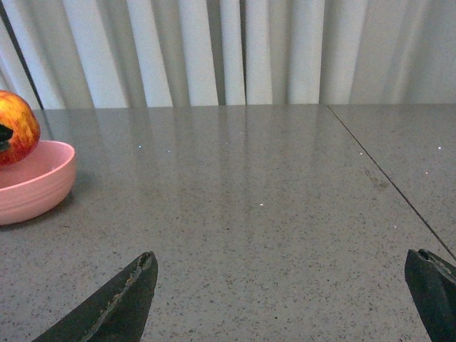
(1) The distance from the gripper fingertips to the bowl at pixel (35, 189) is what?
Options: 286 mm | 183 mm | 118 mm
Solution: 286 mm
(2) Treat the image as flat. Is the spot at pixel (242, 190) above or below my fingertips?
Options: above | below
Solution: above
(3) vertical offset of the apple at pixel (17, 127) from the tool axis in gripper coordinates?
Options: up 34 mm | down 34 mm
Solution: down 34 mm
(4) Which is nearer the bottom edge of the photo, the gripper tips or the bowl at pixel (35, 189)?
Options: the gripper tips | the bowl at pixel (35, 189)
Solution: the gripper tips
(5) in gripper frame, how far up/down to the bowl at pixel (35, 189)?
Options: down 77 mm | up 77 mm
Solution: down 77 mm
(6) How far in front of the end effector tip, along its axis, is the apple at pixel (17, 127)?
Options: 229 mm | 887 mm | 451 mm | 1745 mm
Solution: 229 mm
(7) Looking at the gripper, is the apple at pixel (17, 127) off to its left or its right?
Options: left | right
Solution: left
